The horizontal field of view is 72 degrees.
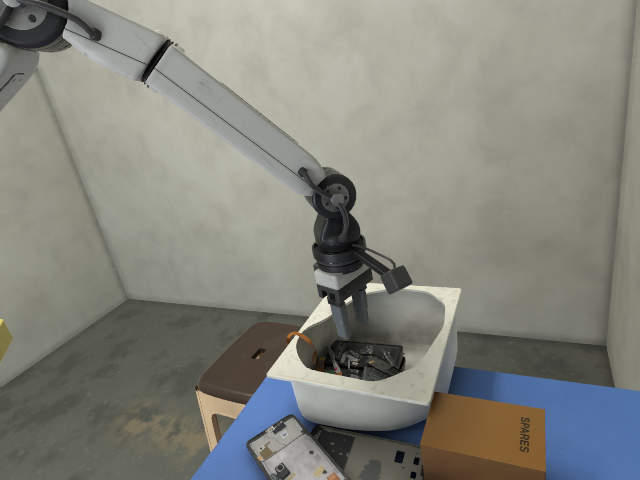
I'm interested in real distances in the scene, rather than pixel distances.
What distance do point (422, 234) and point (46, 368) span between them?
2.073 metres

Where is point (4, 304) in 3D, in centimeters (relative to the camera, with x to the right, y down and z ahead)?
(-162.3, 33.2, 226.2)

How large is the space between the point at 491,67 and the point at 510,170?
0.375 m

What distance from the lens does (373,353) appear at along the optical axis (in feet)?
2.296

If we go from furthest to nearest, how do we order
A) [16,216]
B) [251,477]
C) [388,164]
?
[16,216], [388,164], [251,477]

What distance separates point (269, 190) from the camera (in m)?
2.113

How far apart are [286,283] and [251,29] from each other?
1.213 metres

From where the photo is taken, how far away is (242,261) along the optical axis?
2382 mm

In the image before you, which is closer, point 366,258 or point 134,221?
point 366,258

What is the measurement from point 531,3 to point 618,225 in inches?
31.72

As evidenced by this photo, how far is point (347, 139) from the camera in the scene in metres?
1.841

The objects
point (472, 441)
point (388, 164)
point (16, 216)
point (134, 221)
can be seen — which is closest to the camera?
point (472, 441)

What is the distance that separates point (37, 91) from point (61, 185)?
20.33 inches

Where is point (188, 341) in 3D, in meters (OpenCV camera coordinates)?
(-0.699, 0.540, 2.337)

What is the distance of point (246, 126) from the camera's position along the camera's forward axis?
1.495 ft

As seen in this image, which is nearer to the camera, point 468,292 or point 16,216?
point 468,292

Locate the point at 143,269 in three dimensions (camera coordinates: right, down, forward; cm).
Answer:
(-110.7, 18.5, 275.8)

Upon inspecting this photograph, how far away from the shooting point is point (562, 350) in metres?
1.783

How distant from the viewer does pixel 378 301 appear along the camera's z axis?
30.67 inches

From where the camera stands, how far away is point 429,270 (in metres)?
1.944

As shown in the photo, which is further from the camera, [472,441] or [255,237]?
[255,237]

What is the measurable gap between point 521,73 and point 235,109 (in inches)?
53.66

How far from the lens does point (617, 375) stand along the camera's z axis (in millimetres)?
1521
